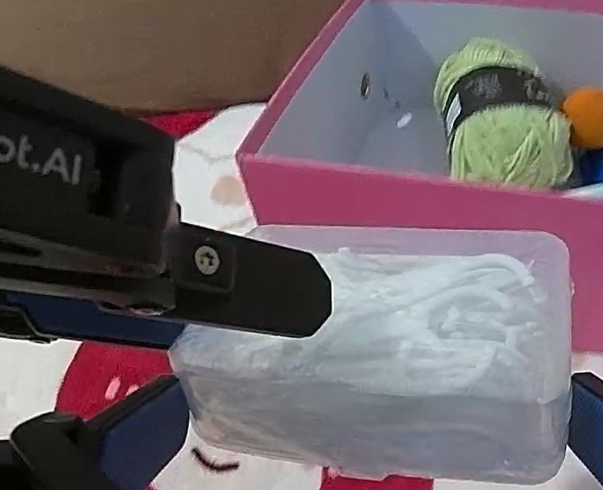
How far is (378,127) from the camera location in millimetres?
435

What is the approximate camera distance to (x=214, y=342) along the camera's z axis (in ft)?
0.418

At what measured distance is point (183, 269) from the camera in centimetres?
11.7

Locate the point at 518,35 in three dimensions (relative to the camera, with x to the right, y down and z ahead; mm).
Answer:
(129, -127, 366)

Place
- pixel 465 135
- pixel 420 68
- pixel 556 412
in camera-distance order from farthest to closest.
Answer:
pixel 420 68, pixel 465 135, pixel 556 412

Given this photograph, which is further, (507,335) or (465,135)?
(465,135)

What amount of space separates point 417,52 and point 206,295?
13.06 inches

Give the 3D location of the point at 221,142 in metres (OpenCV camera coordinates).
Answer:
(-0.059, -0.074, 0.474)

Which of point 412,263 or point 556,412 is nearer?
point 556,412

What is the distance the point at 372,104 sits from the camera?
0.428 m

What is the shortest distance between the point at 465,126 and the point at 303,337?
237 millimetres

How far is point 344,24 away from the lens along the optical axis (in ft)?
1.219

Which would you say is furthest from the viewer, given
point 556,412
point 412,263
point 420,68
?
point 420,68

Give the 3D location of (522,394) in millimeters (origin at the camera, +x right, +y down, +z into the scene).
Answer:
(38, 26, 108)

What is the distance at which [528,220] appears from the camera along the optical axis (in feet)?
0.773

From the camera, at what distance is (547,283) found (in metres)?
0.123

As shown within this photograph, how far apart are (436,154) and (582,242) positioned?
179 mm

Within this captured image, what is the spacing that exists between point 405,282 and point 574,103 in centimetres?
26.4

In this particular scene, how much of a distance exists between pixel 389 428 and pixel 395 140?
0.322 meters

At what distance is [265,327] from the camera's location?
0.123m

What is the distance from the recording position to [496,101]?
0.330 m

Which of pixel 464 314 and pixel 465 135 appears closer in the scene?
pixel 464 314
